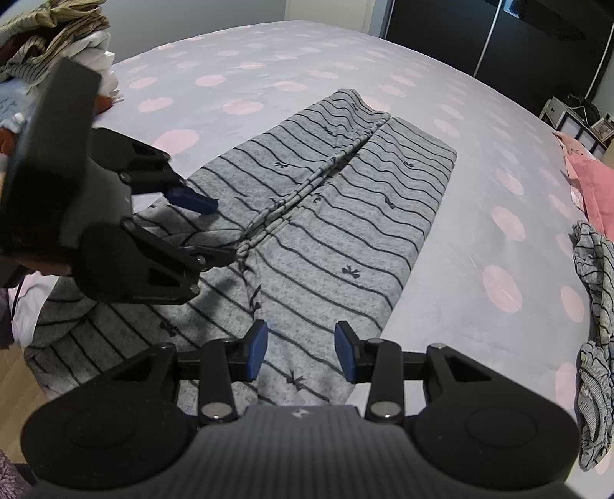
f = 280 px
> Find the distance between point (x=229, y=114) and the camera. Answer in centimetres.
Approximately 43.6 cm.
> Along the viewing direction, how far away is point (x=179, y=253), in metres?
That's 0.179 m.
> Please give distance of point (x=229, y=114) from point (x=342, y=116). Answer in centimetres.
18.9 cm
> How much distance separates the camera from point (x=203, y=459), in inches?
About 1.6 in from the camera.
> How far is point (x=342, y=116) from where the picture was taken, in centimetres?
Roughly 41.4 cm from the viewpoint.
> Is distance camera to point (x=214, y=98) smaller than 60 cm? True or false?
true
